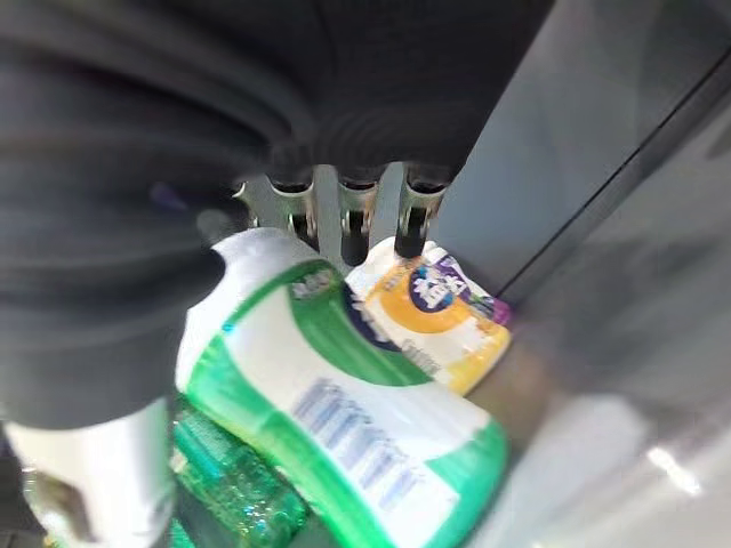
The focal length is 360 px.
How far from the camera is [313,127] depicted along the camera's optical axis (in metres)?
0.07

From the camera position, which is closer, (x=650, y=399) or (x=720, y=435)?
(x=720, y=435)

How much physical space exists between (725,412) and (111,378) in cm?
13.5

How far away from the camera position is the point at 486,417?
9.9 centimetres

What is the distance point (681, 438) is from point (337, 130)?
0.11 m

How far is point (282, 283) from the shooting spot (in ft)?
0.29

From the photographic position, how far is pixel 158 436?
0.224ft

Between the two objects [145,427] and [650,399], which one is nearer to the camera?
[145,427]

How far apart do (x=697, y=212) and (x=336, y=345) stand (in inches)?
7.29

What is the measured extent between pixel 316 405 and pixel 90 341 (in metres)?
0.05

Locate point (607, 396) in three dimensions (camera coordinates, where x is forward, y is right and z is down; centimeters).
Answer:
(12.4, 8.9, 3.6)

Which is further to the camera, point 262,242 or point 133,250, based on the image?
point 262,242

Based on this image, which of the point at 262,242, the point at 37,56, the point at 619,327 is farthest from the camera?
the point at 619,327

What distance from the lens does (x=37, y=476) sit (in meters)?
0.06

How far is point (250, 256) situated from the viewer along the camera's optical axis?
0.09 meters

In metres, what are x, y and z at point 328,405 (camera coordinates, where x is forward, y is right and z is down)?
(0.084, -0.005, 0.026)

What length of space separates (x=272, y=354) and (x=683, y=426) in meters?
0.11

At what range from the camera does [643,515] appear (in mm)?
86

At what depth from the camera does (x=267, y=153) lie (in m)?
0.07

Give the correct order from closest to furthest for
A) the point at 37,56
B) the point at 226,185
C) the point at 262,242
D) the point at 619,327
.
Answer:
the point at 37,56, the point at 226,185, the point at 262,242, the point at 619,327

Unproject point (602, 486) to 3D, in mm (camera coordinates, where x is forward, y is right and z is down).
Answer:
(100, 71, 54)

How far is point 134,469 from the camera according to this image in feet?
0.21

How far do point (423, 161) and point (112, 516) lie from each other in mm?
101
